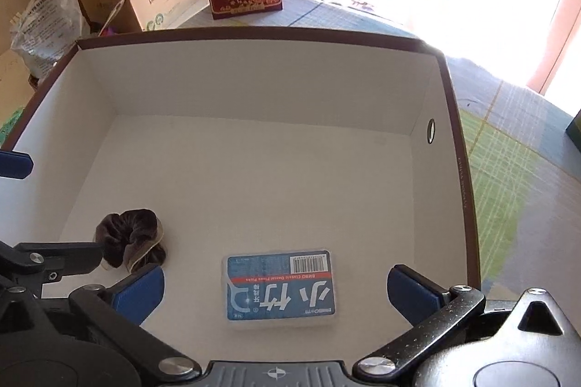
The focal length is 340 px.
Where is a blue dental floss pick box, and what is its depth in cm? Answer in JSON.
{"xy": [273, 287], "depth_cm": 21.9}
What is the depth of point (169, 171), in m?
0.305
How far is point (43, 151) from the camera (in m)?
0.252
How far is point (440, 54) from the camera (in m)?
0.214
